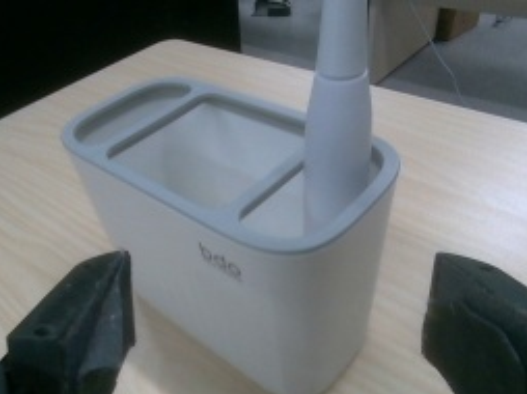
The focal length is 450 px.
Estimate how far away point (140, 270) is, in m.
0.246
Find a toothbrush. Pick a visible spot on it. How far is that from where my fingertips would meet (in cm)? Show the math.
Where the fingertips would meet: at (273, 283), depth: about 11.2 cm
Toothbrush: at (341, 115), depth: about 14.4 cm
Ahead = object depth - fingertip depth = 14.4 - 11.2 = 3.2 cm
Right of the fingertips: about 2.4 cm
Down from the fingertips: about -5.1 cm
Straight-line distance = sqrt(ahead^2 + right^2 + down^2) = sqrt(3.2^2 + 2.4^2 + (-5.1)^2) = 6.5 cm
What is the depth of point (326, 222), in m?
0.172
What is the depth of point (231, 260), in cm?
16.0
